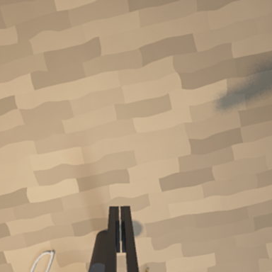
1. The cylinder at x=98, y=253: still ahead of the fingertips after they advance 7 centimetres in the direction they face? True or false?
true
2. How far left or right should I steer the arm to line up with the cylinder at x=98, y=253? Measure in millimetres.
left 28 millimetres
